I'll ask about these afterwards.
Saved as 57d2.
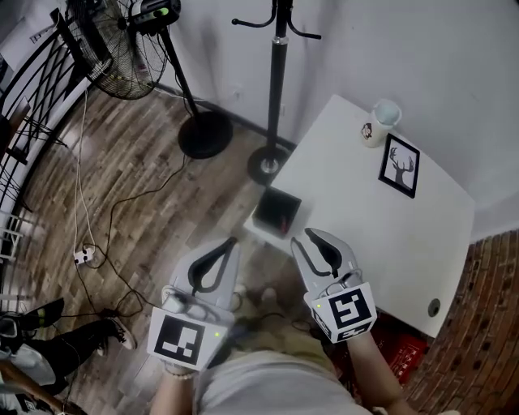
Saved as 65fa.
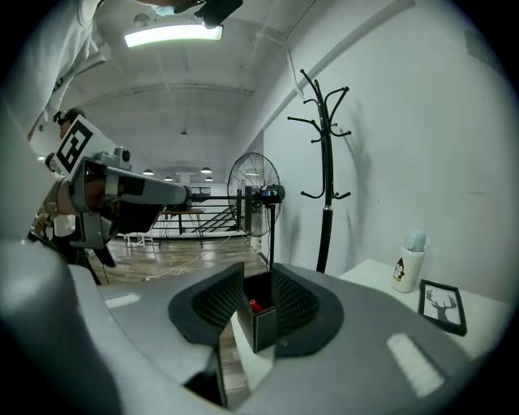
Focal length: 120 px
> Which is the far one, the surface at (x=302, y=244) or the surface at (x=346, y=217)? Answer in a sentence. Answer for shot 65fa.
The farther one is the surface at (x=302, y=244).
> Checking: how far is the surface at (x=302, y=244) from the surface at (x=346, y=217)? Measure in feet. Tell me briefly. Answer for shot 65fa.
approx 1.6 feet
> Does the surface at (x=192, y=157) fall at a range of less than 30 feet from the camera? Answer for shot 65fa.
yes
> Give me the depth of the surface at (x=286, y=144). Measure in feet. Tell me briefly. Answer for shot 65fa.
About 4.1 feet from the camera.
